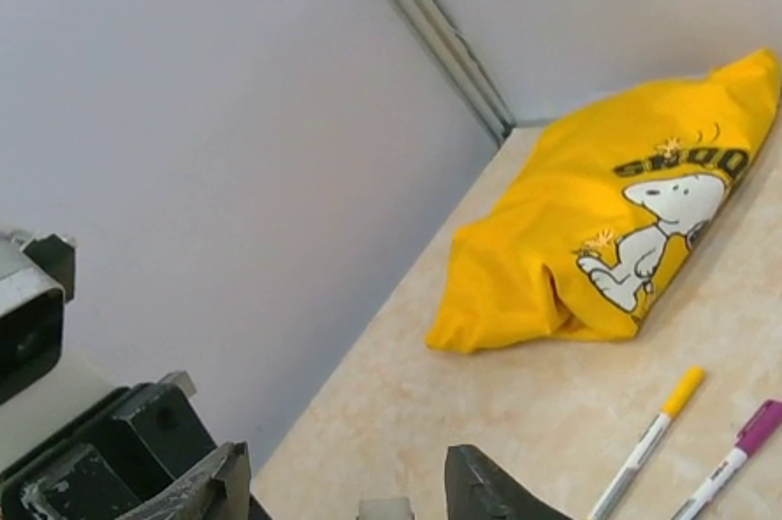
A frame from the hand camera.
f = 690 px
### Right or left: which direction should I push the yellow-capped pen at (693, 376) to close its gap with the photo's centre line?
left

### With the gripper at the image centre, which of its sides is less likely to bump the yellow-capped pen at (693, 376), right or left?
left

